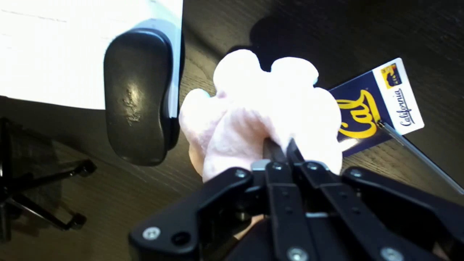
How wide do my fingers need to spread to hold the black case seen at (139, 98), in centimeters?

Maybe 8.4 cm.

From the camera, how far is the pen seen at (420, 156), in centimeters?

Its depth is about 33.8 cm.

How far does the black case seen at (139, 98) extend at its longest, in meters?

I make the black case seen at (139, 98) about 0.175 m.

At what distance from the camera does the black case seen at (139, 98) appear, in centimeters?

Roughly 30.3 cm.

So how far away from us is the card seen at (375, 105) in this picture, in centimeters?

Maybe 31.6 cm.

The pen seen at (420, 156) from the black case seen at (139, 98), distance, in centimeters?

About 35.3 cm, straight-line.

